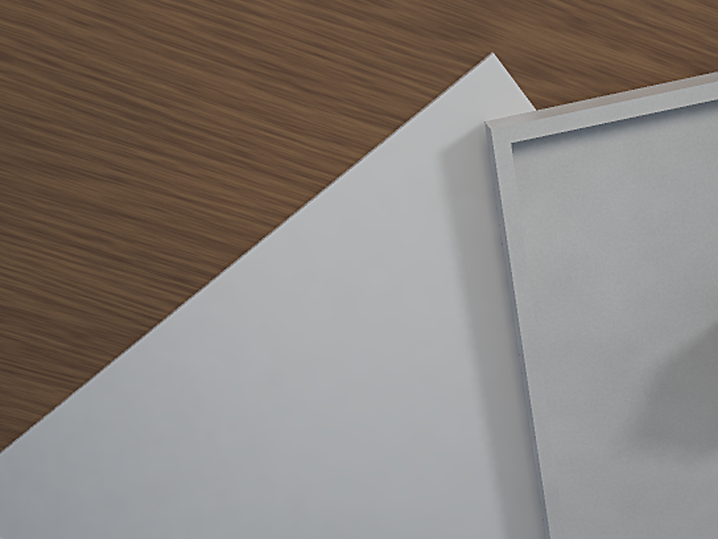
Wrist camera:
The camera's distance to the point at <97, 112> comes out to 22 cm.
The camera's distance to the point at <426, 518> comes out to 28 cm.
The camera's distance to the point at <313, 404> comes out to 26 cm.
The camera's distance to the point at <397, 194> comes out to 23 cm.
